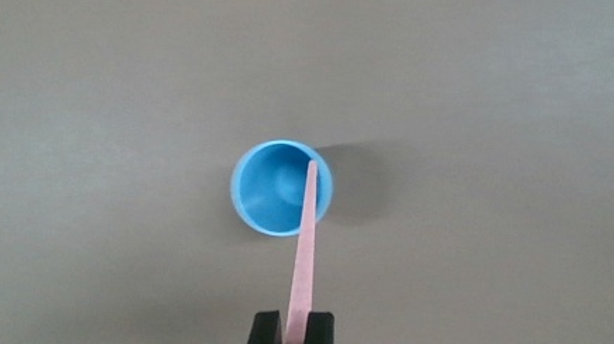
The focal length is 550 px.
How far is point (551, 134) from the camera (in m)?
0.52
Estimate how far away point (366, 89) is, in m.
0.54
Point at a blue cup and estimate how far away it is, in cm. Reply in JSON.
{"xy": [271, 172], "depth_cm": 52.8}
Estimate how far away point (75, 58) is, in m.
0.58
